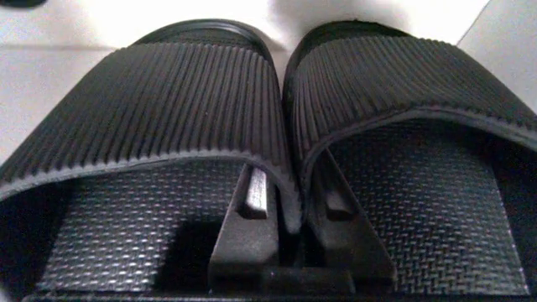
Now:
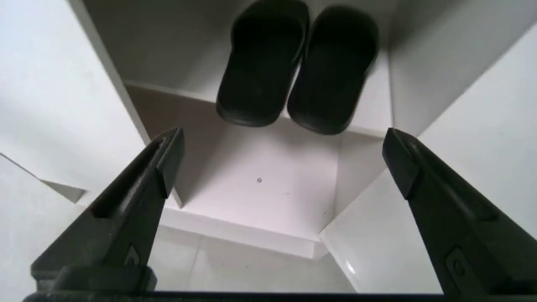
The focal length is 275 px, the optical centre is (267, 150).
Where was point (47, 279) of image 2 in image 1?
on the gripper
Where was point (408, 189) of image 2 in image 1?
on the gripper
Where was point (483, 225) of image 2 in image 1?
on the gripper
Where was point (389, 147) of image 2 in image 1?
on the gripper
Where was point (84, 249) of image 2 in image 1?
on the gripper
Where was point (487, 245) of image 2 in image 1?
on the gripper
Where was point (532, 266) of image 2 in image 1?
on the gripper
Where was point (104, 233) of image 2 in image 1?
on the gripper
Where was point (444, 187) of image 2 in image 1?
on the gripper
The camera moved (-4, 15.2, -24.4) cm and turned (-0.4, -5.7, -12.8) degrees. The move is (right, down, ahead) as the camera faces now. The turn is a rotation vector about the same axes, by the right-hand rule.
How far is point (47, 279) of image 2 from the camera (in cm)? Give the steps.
Match in image 1: it moves with the camera, so can't triangulate
Depth ≈ 6.0 cm
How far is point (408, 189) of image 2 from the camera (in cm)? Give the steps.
Match in image 1: it moves with the camera, so can't triangulate
Depth ≈ 10.7 cm
